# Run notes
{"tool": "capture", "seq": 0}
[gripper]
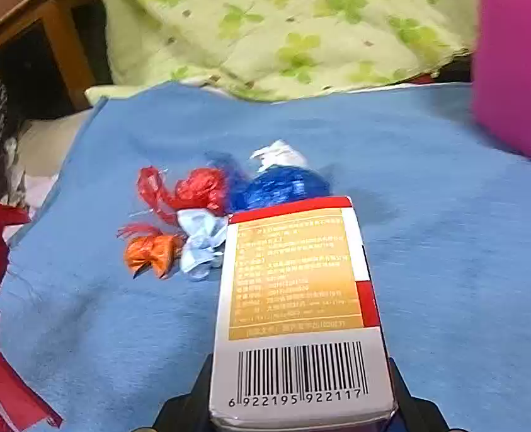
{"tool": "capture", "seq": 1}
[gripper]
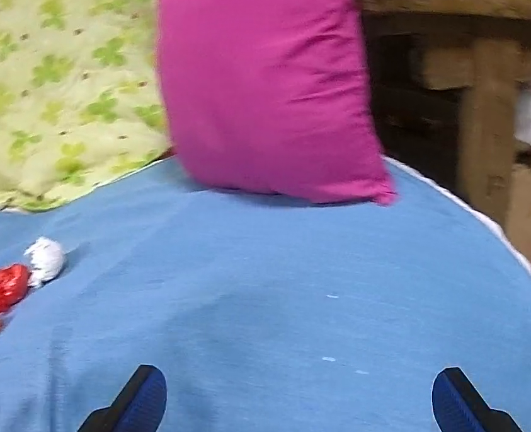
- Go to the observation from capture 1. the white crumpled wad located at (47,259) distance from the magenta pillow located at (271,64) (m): 0.387
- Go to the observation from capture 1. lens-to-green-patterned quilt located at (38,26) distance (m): 0.909
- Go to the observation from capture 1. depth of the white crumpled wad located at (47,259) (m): 0.480
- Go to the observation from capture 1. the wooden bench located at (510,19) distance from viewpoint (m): 0.451
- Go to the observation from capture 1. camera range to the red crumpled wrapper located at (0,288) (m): 0.457
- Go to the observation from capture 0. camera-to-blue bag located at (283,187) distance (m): 0.306
